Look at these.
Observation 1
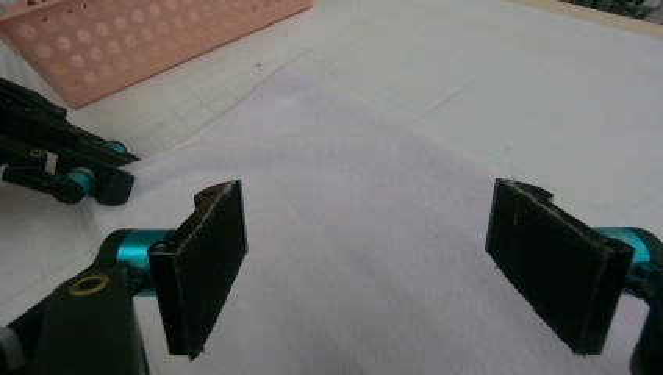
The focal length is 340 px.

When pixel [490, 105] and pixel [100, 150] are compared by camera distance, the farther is pixel [490, 105].
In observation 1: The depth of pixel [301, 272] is 0.178 metres.
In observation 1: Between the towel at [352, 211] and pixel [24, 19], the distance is 0.277 metres.
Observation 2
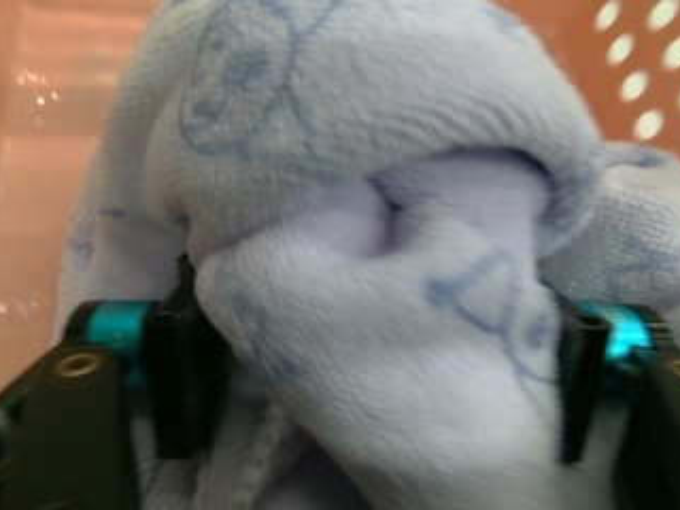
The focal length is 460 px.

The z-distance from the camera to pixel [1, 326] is 0.116 metres.
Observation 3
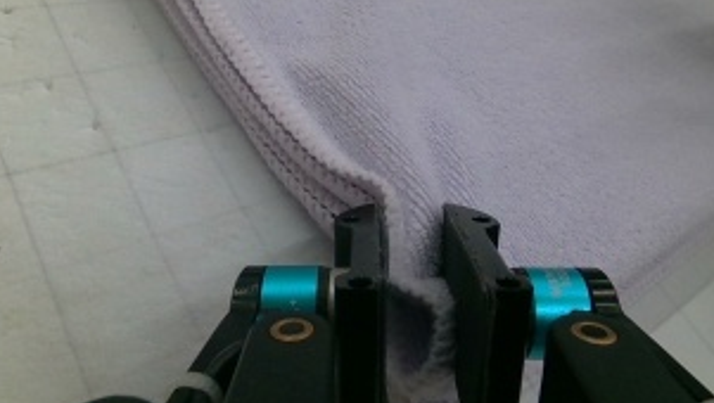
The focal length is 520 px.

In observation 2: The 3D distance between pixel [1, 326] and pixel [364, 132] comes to 0.113 metres.
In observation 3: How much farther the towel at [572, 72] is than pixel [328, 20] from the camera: 0.035 metres.
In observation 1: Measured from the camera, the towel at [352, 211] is 0.199 metres away.
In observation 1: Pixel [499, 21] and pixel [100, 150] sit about 0.355 metres from each other.
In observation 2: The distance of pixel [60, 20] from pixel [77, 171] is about 0.058 metres.
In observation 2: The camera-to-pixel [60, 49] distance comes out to 0.146 metres.
